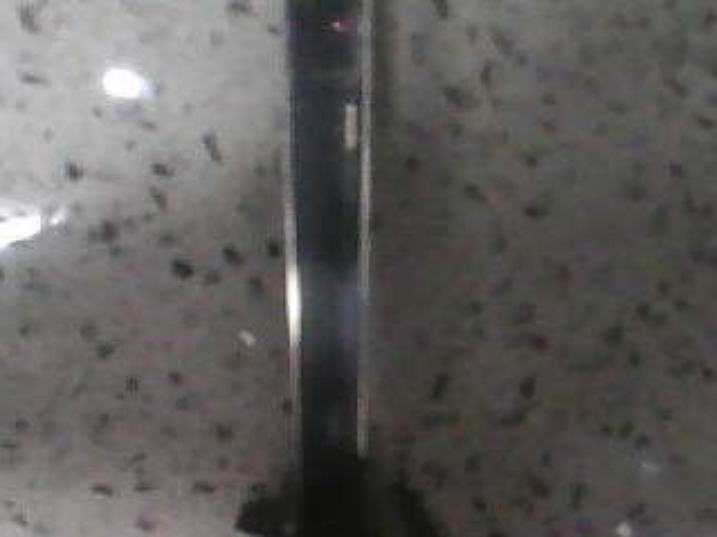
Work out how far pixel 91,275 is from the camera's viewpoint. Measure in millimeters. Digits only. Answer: 111
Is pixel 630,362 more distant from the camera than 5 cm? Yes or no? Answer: yes
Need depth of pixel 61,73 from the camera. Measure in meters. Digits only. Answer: 0.105
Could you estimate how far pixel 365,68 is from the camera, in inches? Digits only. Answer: 4.2
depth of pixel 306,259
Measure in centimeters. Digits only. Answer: 11.2
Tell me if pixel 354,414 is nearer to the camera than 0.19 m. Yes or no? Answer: yes
